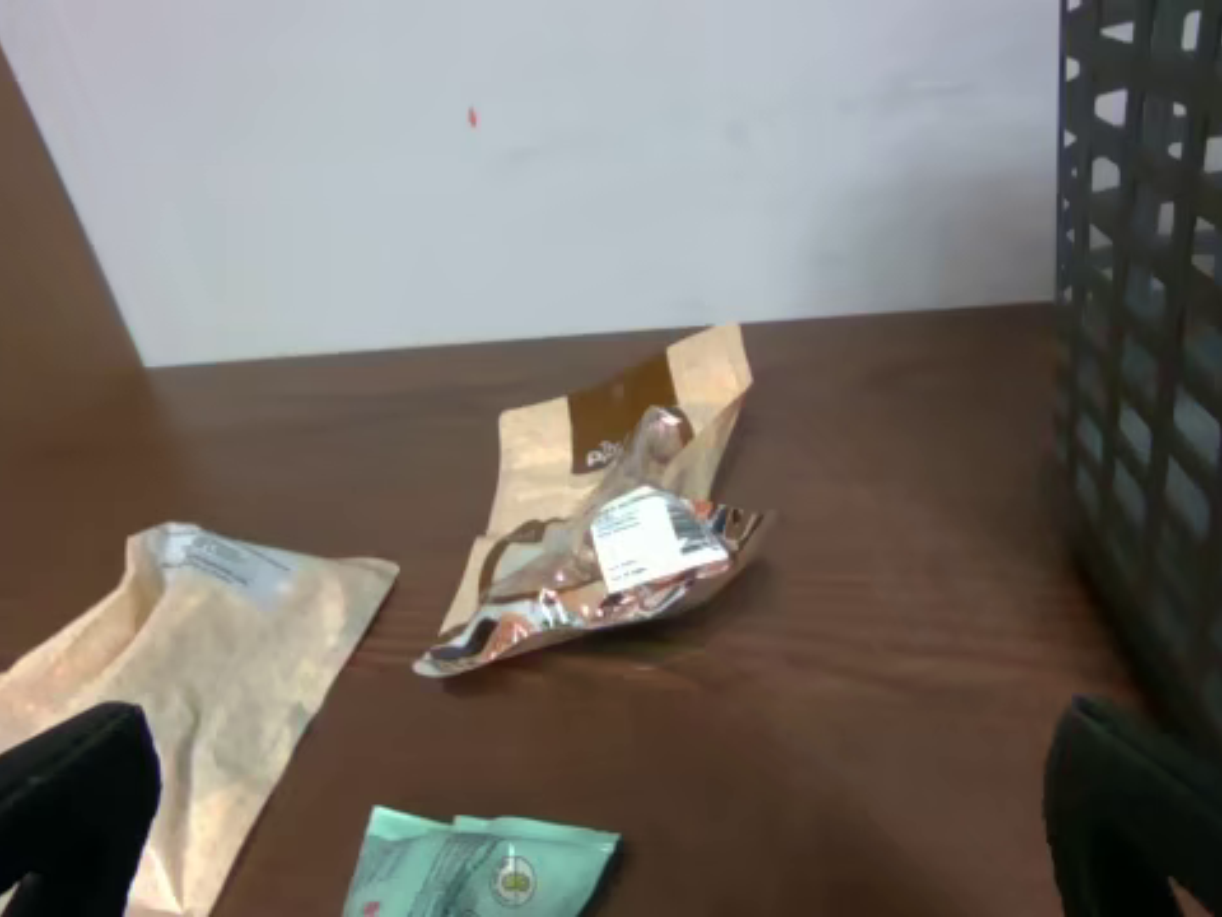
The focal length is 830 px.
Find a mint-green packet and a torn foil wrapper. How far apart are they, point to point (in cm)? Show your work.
Mint-green packet: pixel (477, 867), depth ≈ 23.2 cm
Torn foil wrapper: pixel (607, 569), depth ≈ 33.1 cm
Difference across the image ≈ 8.4 cm
Depth difference = 33.1 - 23.2 = 9.9 cm
Total distance = √(difference across the image² + depth difference²) = √(8.4² + 9.9²) = 13.0 cm
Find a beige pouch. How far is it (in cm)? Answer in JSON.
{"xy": [217, 640], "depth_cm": 34.8}
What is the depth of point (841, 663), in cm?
32.2
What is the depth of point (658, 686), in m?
0.329
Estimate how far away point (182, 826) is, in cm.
29.8
